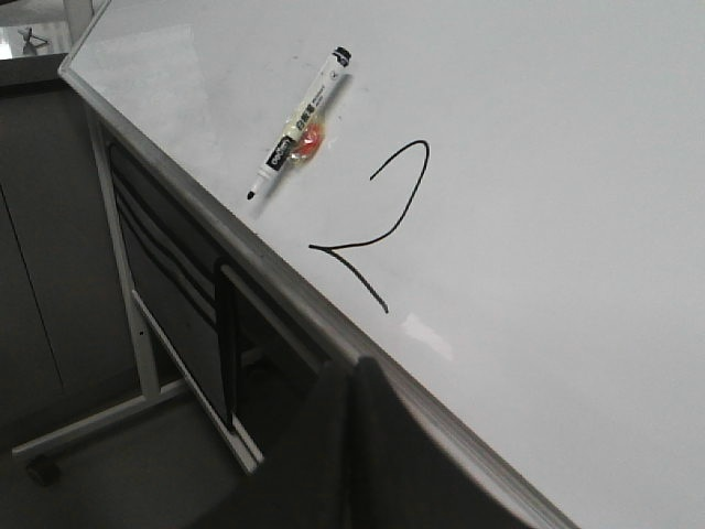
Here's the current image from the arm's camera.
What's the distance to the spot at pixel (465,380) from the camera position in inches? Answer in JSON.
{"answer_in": 11.5}

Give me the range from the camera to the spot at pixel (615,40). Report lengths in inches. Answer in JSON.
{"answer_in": 12.3}

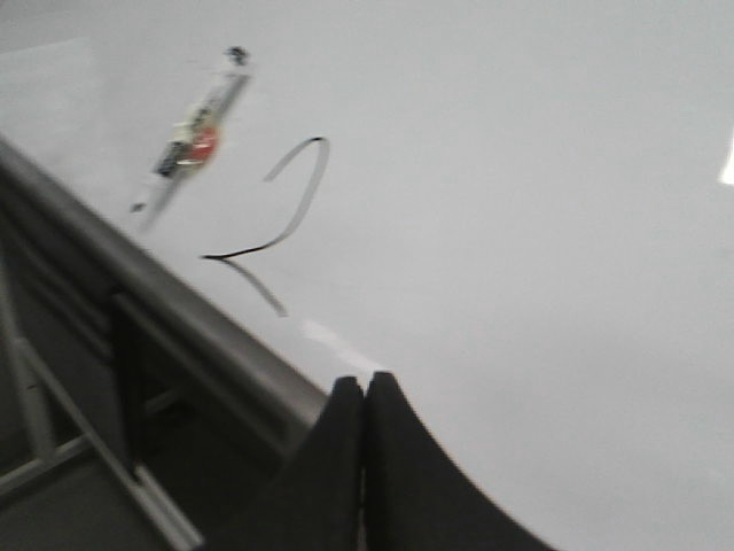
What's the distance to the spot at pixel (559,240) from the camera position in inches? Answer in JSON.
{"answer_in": 10.6}

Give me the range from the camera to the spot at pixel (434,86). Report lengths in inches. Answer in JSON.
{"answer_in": 13.4}

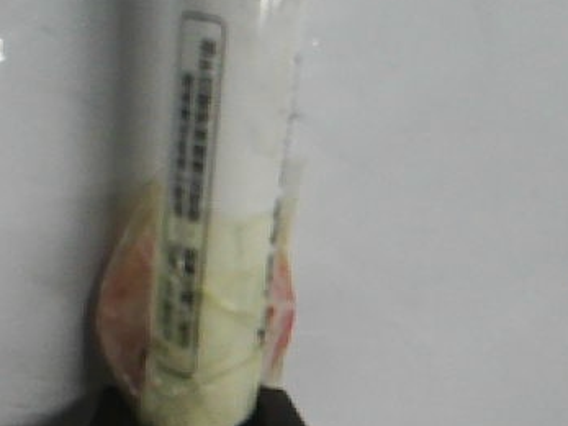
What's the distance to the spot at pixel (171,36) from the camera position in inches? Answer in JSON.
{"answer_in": 4.0}

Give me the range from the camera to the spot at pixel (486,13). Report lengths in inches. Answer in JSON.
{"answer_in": 4.7}

